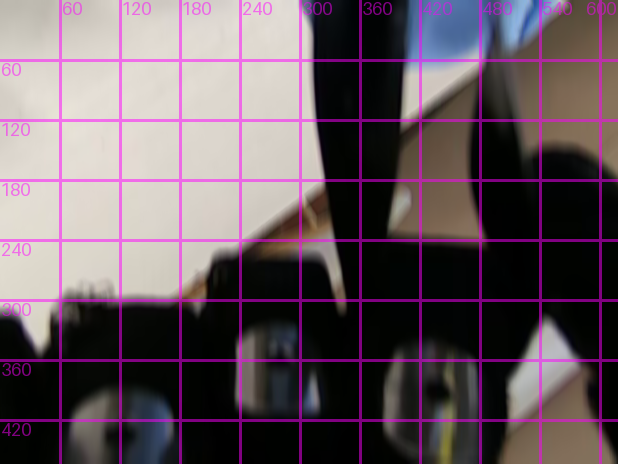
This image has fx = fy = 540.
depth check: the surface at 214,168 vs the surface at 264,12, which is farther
surface at 214,168

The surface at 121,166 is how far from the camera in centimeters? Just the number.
18.6

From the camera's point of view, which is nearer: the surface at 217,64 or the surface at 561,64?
surface at 217,64

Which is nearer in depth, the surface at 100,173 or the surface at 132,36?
surface at 132,36

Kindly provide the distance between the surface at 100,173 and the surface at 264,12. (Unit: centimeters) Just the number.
7.8

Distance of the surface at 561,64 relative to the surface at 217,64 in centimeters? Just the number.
33.7

